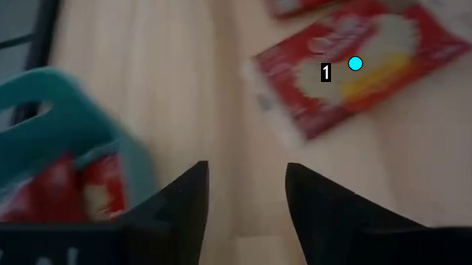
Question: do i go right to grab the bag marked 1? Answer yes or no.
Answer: Yes.

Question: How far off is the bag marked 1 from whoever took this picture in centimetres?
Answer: Approx. 24.0cm.

